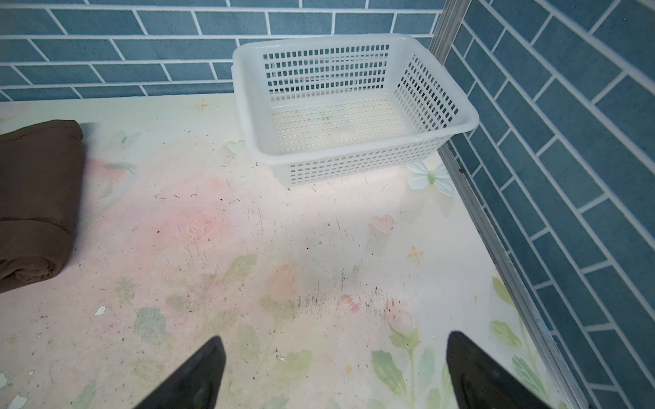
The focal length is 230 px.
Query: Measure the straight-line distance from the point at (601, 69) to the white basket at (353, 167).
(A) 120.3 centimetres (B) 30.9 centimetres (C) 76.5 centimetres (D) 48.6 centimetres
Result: (B) 30.9 centimetres
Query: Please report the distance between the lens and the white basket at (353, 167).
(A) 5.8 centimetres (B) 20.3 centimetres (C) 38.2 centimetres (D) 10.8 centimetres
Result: (C) 38.2 centimetres
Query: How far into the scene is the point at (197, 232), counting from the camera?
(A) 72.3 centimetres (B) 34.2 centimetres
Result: (B) 34.2 centimetres
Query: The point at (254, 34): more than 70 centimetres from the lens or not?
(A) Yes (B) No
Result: (B) No
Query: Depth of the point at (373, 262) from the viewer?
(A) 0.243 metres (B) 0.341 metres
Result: (B) 0.341 metres
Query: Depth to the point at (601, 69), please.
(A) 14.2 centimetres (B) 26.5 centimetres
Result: (B) 26.5 centimetres
